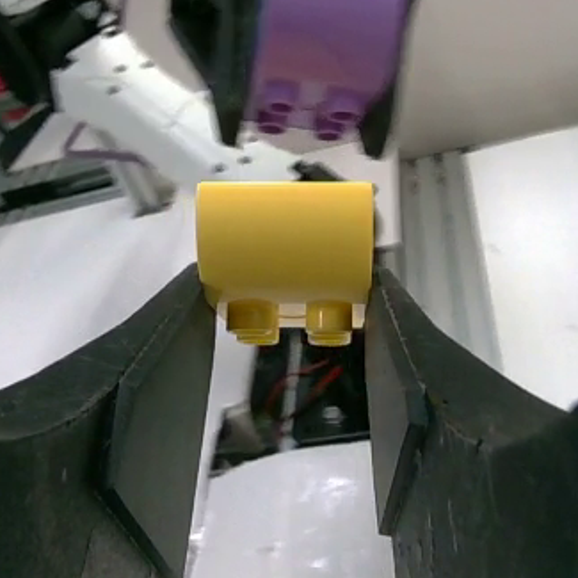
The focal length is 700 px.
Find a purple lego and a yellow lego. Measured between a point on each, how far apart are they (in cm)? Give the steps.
Purple lego: at (333, 6), depth ≈ 16.2 cm
Yellow lego: at (283, 246), depth ≈ 12.3 cm
Gap in the image plane ≈ 5.4 cm
Depth gap = 16.2 − 12.3 = 3.9 cm
Distance = √(gap in the image plane² + depth gap²) = √(5.4² + 3.9²) = 6.7 cm
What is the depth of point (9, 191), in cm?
101.8
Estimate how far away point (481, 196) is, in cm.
67.1
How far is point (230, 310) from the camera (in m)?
0.13
